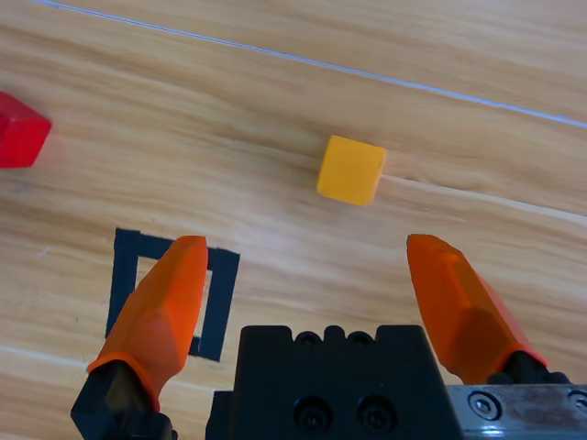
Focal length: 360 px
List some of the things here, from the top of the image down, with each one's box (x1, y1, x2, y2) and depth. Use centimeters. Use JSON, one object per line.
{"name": "red cube", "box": [0, 92, 51, 169], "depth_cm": 25.0}
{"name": "yellow cube", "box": [317, 136, 386, 205], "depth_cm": 23.5}

